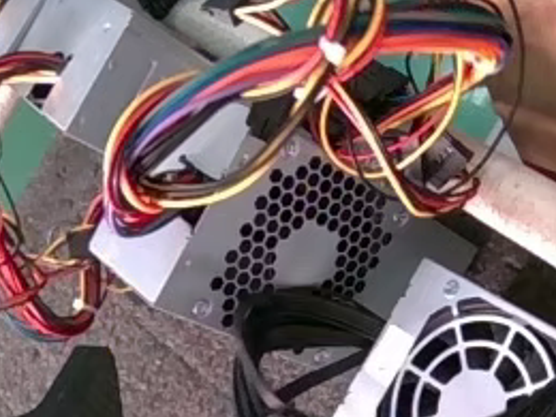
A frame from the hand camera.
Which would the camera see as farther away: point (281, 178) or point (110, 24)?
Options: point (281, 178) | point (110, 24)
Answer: point (110, 24)
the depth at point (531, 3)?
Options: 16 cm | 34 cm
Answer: 34 cm
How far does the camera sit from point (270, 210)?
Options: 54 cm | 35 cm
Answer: 35 cm
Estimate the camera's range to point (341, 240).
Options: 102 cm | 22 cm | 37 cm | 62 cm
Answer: 37 cm
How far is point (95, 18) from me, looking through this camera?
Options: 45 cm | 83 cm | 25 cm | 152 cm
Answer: 45 cm
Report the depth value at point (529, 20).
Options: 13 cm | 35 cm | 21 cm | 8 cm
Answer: 35 cm
